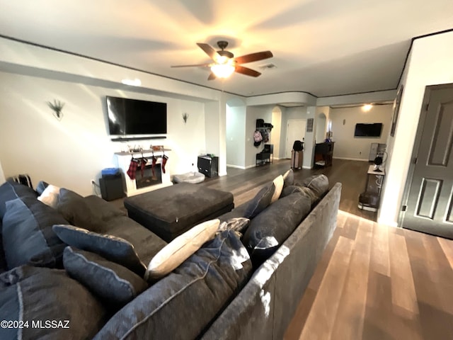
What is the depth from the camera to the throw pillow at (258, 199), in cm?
168.6
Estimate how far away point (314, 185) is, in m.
2.15
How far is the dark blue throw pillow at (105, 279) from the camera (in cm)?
78.3
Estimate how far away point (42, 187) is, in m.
2.04
